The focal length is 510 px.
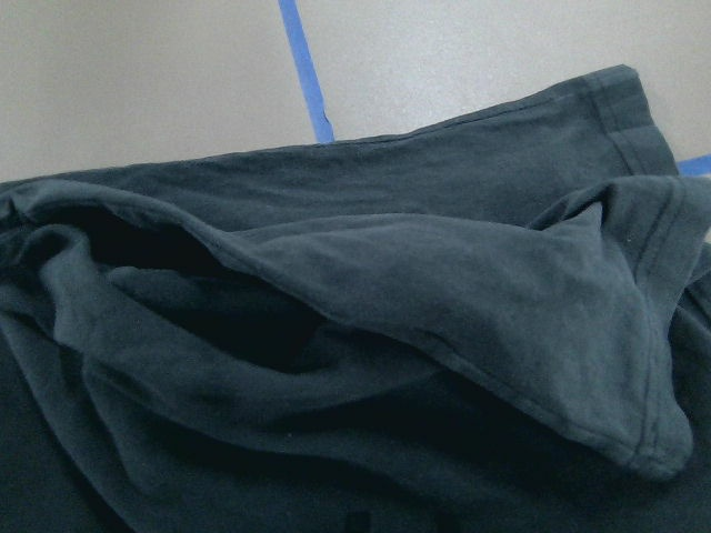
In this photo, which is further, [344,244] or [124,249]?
[124,249]

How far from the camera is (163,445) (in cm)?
19.1

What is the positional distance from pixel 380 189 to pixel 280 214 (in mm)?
50

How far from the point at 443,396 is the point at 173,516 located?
109 millimetres

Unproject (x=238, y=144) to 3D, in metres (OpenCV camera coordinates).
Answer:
(-0.064, -0.065, 0.277)

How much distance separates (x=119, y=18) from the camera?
31.5 centimetres

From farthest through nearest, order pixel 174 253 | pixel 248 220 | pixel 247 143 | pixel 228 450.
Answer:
pixel 247 143, pixel 248 220, pixel 174 253, pixel 228 450

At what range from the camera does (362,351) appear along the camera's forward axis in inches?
7.58

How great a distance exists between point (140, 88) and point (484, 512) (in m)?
0.278

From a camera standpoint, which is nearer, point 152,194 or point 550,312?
point 550,312

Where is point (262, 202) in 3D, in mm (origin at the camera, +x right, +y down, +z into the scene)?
(-46, -31, 252)

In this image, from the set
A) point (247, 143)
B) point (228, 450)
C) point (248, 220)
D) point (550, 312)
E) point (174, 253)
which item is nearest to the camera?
point (550, 312)

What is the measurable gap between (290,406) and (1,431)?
122 millimetres

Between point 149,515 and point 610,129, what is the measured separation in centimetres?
27.3

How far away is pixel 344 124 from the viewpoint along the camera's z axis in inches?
10.94

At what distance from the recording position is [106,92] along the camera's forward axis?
29.4cm

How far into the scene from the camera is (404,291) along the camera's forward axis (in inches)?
6.68

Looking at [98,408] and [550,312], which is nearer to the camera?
[550,312]

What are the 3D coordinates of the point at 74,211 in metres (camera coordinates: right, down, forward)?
(-0.115, -0.022, 0.209)

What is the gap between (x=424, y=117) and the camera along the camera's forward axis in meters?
0.277

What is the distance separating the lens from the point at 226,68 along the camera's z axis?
29.6 cm

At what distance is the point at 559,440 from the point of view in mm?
192

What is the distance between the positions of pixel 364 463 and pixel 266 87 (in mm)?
208
